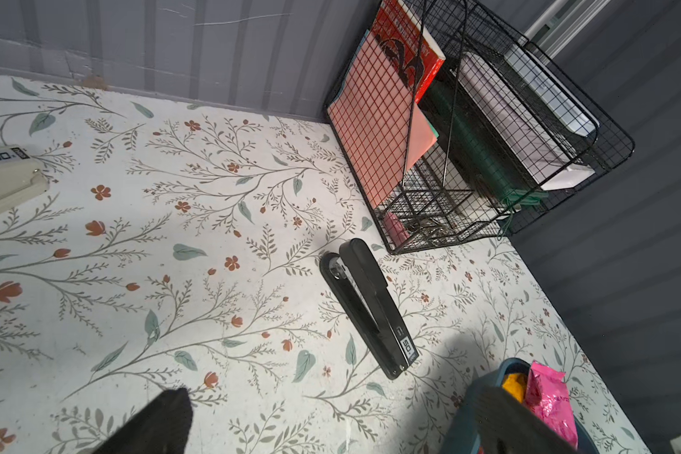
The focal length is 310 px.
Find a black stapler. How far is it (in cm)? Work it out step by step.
Location: (351, 272)
Edges: (351, 320), (392, 298)
Apparent size = sqrt((392 - 351)**2 + (320 - 298)**2) = 47 px
Real size ~ 5.6 cm
Depth = focal length * real size / apparent size = 310 * 5.6 / 47 = 36.9 cm
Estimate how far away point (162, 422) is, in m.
0.08
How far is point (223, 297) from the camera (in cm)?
31.0
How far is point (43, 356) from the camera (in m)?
0.23
